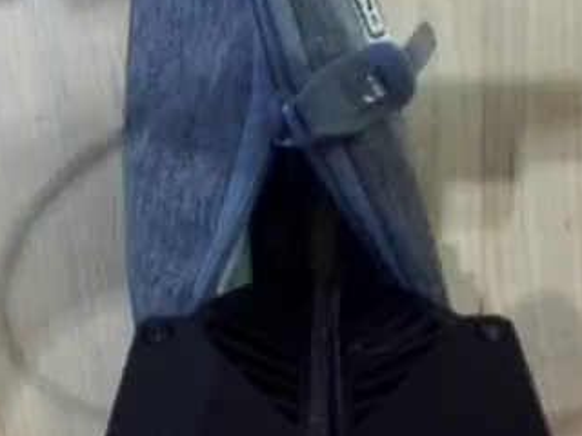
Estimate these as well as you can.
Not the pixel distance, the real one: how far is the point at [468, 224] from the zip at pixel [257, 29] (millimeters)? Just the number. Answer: 120
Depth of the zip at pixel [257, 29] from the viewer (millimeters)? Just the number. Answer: 183
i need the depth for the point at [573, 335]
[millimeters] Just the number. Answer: 264
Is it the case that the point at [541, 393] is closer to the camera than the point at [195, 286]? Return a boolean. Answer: False
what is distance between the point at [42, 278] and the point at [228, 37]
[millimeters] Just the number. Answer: 133
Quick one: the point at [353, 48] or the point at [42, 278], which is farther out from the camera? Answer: point at [42, 278]
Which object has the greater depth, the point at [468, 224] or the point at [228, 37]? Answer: point at [468, 224]
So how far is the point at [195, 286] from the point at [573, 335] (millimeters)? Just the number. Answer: 161
